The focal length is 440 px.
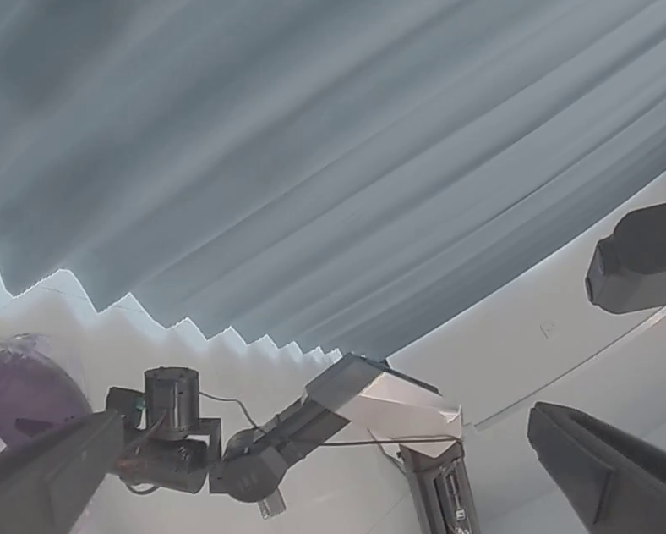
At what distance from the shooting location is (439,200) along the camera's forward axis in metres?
1.08

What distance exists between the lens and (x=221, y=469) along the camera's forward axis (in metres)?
0.45

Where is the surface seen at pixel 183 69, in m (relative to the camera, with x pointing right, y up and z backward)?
(-0.203, 0.263, -0.534)

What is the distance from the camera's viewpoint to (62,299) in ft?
2.79

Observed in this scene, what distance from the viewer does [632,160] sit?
1507mm

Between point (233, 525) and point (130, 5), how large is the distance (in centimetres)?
105.6

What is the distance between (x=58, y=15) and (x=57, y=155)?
26.2 cm

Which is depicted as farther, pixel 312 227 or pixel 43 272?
pixel 312 227

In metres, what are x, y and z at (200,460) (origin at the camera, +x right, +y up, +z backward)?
(-0.138, -0.210, -0.446)

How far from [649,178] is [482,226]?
128.4 centimetres

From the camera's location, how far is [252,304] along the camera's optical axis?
1.19 meters

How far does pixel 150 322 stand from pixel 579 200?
158.7 centimetres

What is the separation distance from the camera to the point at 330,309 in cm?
144.9

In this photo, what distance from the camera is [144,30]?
38.6 cm

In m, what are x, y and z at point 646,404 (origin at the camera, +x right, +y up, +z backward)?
(1.554, -0.731, -1.913)

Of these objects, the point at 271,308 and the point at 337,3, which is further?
the point at 271,308

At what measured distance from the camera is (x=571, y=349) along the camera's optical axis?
206.7cm

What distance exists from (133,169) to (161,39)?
0.21m

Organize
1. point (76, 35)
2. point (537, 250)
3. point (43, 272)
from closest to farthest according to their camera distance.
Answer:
point (76, 35) < point (43, 272) < point (537, 250)

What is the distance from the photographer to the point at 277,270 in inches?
42.41

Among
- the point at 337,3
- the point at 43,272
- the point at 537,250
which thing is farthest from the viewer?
the point at 537,250

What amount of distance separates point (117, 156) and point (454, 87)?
0.58m
